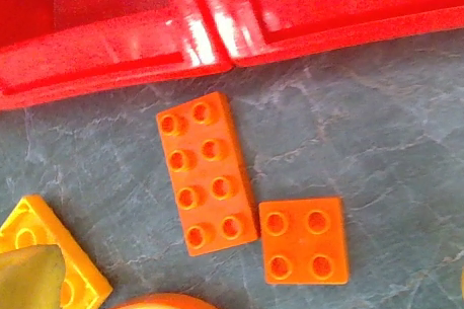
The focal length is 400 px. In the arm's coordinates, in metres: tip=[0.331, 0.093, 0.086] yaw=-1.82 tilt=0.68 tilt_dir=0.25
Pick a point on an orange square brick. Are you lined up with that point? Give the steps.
Orange square brick: pixel (303, 230)
Spot straight below the gripper: (321, 230)
Error right in the picture ≈ -0.007 m
Error up in the picture ≈ 0.000 m
Picture right, in the arm's axes = (cos(yaw), sin(yaw)) = (cos(-1.82), sin(-1.82)) = (-0.247, -0.969)
Picture up, in the arm's axes = (-sin(yaw), cos(yaw)) = (0.969, -0.247)
Move = error right × picture right + error up × picture up = -0.007 × (-0.247, -0.969) + 0.000 × (0.969, -0.247) = (0.002, 0.007) m
Target = tip + move = (0.331, 0.093) + (0.002, 0.007) = (0.333, 0.100) m
Distance to move = √(0.002² + 0.007²) = 0.007 m
Lined up (within 0.02 m)? 0.007 < 0.02, so yes
